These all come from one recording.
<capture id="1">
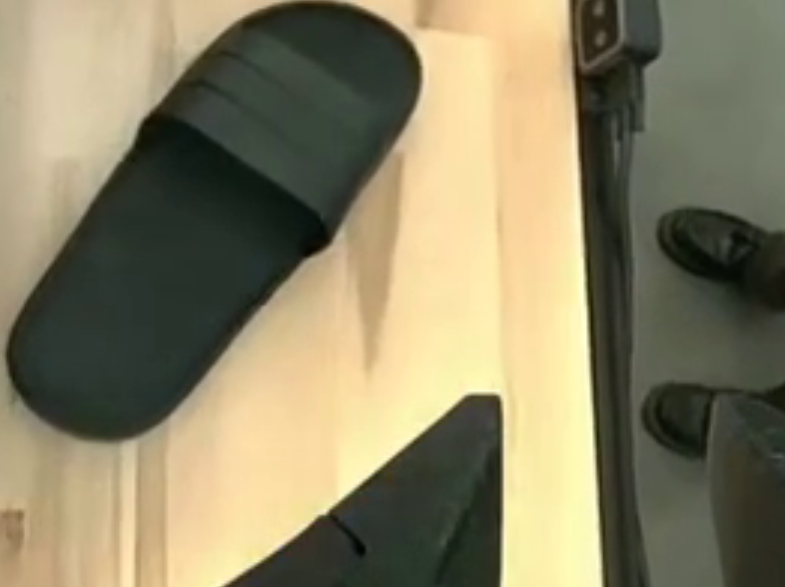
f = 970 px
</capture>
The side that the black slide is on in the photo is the left.
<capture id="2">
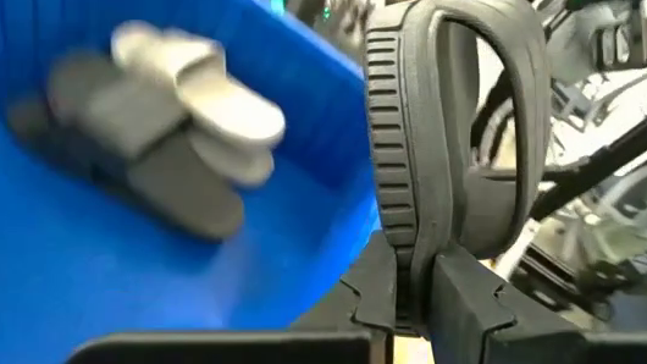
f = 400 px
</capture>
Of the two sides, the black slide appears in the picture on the left.
